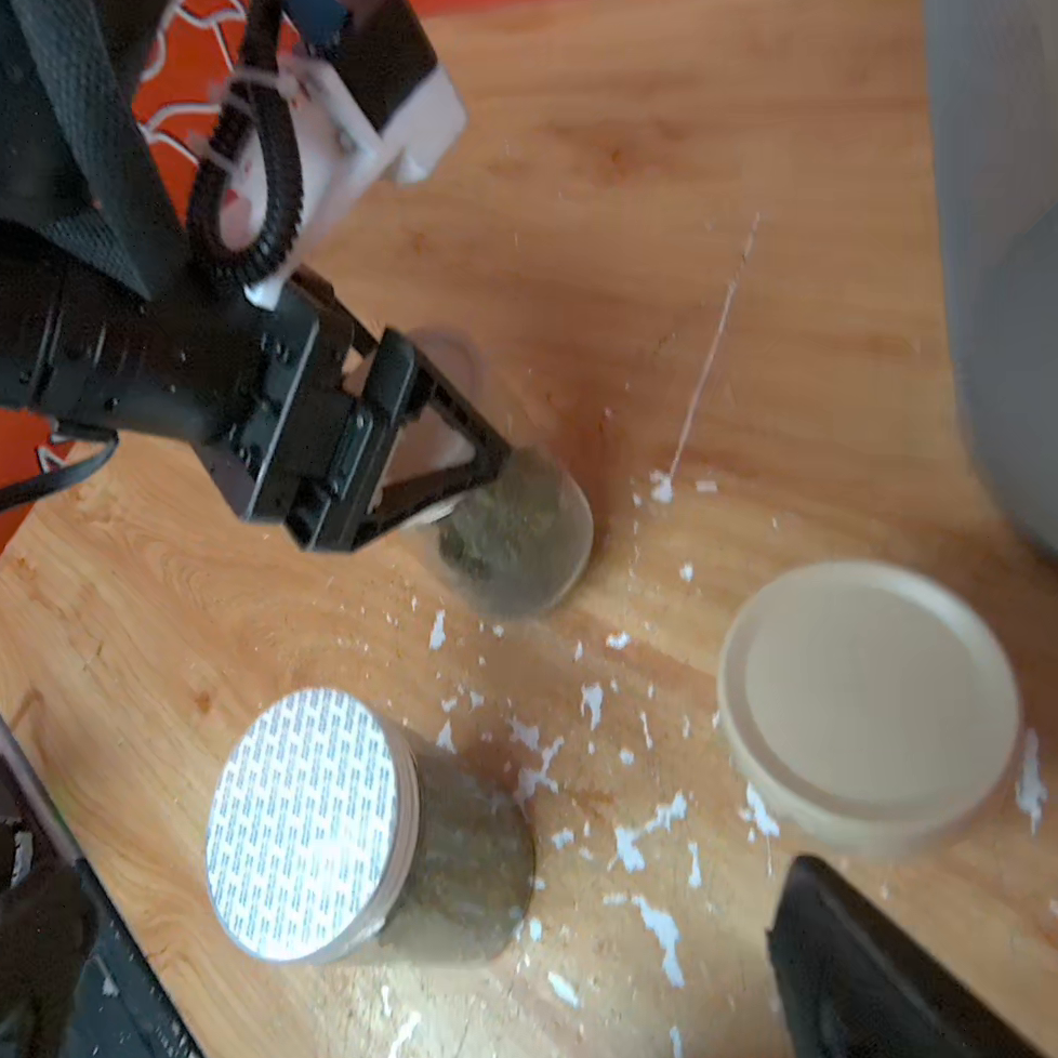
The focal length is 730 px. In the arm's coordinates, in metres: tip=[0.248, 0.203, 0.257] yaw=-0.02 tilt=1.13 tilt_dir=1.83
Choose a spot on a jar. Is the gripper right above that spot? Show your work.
Jar: pixel (369, 855)
Spot straight below the gripper: (766, 970)
Gap right in the picture ≈ -0.096 m
Gap up in the picture ≈ 0.027 m
Picture right, in the arm's axes = (cos(yaw), sin(yaw)) = (cos(-0.02), sin(-0.02)) = (1.000, -0.020)
Picture up, in the arm's axes = (-sin(yaw), cos(yaw)) = (0.020, 1.000)
Move = gap right · picture right + gap up · picture up = -0.096 · (1.000, -0.020) + 0.027 · (0.020, 1.000) = (-0.095, 0.029) m
New position = tip + move = (0.248, 0.203) + (-0.095, 0.029) = (0.153, 0.232) m
Length of the move = √((-0.095)² + 0.029²) = 0.099 m
Lined up (within 0.02 m)? 0.099 ≥ 0.02, so no
